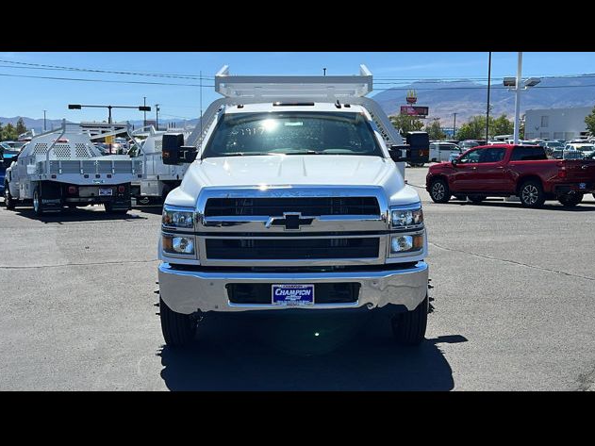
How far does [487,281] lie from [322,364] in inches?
165

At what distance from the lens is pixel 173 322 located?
5.87m

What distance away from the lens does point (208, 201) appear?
535cm

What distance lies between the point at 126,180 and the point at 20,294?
32.8 feet

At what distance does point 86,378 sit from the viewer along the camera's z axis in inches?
211

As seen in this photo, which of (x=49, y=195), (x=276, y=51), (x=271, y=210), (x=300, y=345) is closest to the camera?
(x=271, y=210)

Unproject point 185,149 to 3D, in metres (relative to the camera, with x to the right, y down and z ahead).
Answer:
(-1.10, -0.72, 6.89)

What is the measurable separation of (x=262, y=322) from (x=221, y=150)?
1.73m

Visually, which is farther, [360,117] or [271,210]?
[360,117]

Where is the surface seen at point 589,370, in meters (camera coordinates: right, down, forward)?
(2.28, 1.15, 5.49)

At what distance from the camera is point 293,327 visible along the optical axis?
22.3ft

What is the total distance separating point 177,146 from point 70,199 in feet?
40.6

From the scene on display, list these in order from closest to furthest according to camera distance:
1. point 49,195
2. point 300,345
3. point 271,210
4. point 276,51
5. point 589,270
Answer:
point 271,210 < point 300,345 < point 276,51 < point 589,270 < point 49,195

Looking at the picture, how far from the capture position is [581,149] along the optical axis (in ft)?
167

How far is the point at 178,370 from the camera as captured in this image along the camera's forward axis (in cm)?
556

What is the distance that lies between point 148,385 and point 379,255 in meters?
1.97

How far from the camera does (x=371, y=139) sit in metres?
6.96

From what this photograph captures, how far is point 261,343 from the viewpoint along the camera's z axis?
20.8ft

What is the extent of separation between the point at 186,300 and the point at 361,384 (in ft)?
4.79

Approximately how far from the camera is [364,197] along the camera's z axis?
5316mm

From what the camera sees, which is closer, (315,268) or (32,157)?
(315,268)

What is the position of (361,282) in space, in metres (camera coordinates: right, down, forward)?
(0.47, 0.44, 5.20)

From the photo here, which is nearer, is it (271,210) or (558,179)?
(271,210)
